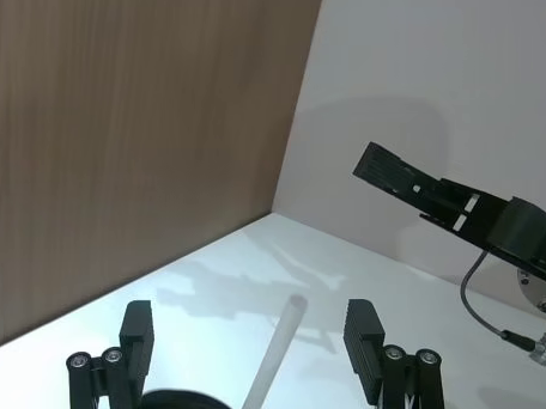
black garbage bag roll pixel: Not found.
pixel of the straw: (274, 349)
